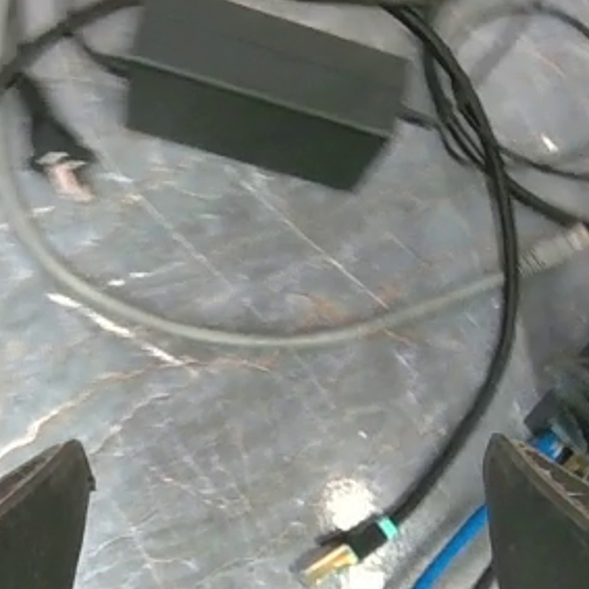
How long is the black adapter at pixel <244, 84> please? Round it.
Approx. 0.10 meters.

Estimate depth: the black adapter at pixel <244, 84>. Round it.
Approx. 0.30 meters.

